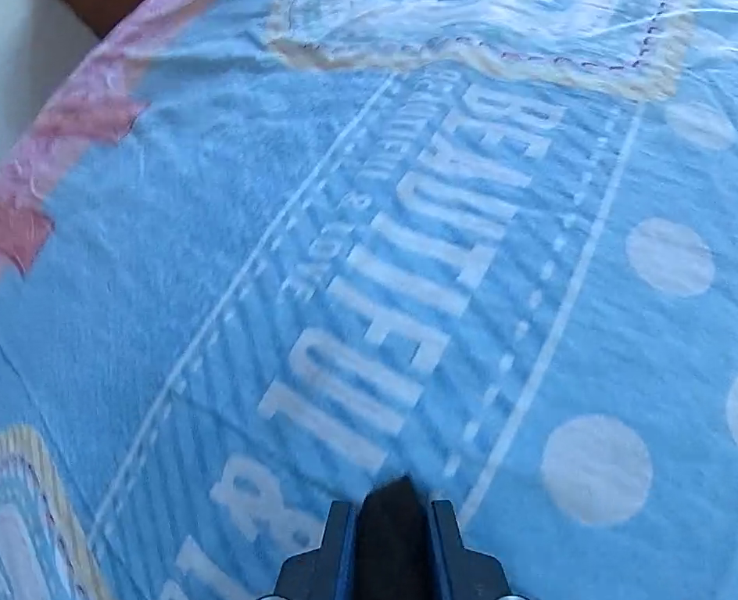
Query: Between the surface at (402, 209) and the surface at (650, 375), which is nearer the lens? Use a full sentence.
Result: Out of the surface at (650, 375) and the surface at (402, 209), closest to the camera is the surface at (650, 375).
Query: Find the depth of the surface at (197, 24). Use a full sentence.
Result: Relative to the camera, the surface at (197, 24) sits at a depth of 0.356m.
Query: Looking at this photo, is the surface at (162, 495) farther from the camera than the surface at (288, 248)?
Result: no
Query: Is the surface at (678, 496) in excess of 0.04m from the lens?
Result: yes
